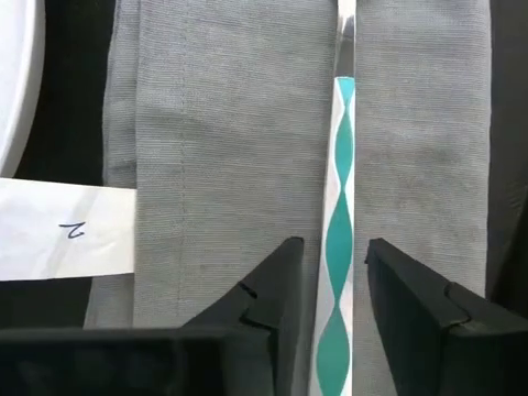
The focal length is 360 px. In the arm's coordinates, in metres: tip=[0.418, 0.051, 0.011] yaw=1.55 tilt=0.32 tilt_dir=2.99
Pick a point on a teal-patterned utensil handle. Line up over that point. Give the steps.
Teal-patterned utensil handle: at (336, 238)
Where the gripper would land: (340, 254)
Error right in the image ≈ -0.001 m
Error up in the image ≈ 0.006 m
Image right, in the arm's axes = (cos(yaw), sin(yaw)) = (cos(1.55), sin(1.55)) = (0.021, 1.000)
Image up, in the arm's axes = (-sin(yaw), cos(yaw)) = (-1.000, 0.021)
Move = error right * image right + error up * image up = -0.001 * (0.021, 1.000) + 0.006 * (-1.000, 0.021) = (-0.006, -0.001) m
New position = tip + move = (0.418, 0.051) + (-0.006, -0.001) = (0.412, 0.050) m
Distance to move = sqrt((-0.006)^2 + (-0.001)^2) = 0.006 m
Lined up already (within 0.02 m)? 0.006 < 0.02, so yes
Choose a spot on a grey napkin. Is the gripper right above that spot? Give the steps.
Grey napkin: at (228, 143)
Where the gripper would land: (340, 254)
Error right in the image ≈ -0.035 m
Error up in the image ≈ 0.035 m
Image right, in the arm's axes = (cos(yaw), sin(yaw)) = (cos(1.55), sin(1.55)) = (0.021, 1.000)
Image up, in the arm's axes = (-sin(yaw), cos(yaw)) = (-1.000, 0.021)
Move = error right * image right + error up * image up = -0.035 * (0.021, 1.000) + 0.035 * (-1.000, 0.021) = (-0.036, -0.034) m
New position = tip + move = (0.418, 0.051) + (-0.036, -0.034) = (0.382, 0.017) m
Distance to move = sqrt((-0.036)^2 + (-0.034)^2) = 0.050 m
Lined up (within 0.02 m)? 0.050 >= 0.02, so no
